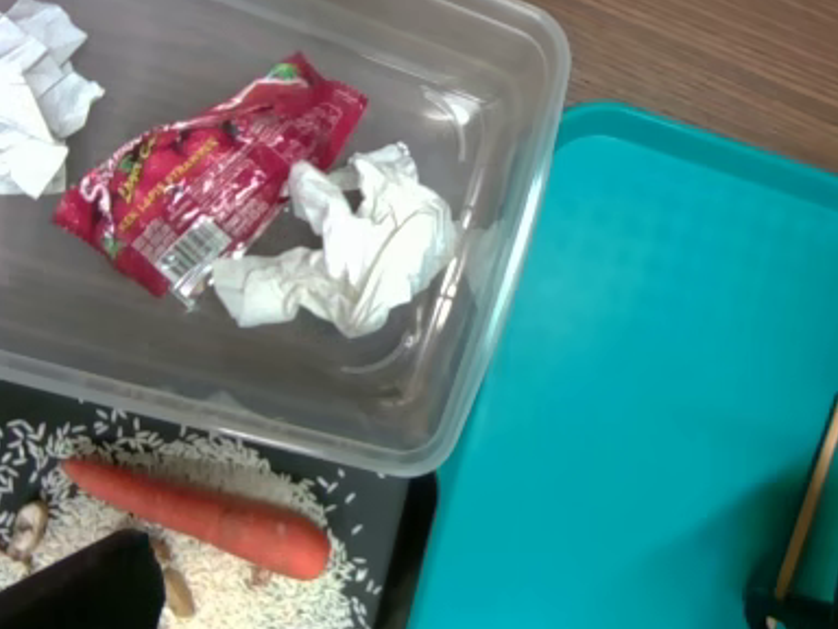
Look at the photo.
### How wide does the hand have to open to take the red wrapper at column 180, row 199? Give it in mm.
58 mm wide.

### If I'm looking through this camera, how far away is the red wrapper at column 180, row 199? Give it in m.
Its depth is about 0.322 m.

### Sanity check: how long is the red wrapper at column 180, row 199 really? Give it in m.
About 0.124 m.

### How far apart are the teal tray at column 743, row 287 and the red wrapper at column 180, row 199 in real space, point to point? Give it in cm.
About 29.5 cm.

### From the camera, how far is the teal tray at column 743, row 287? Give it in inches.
About 15.7 in from the camera.

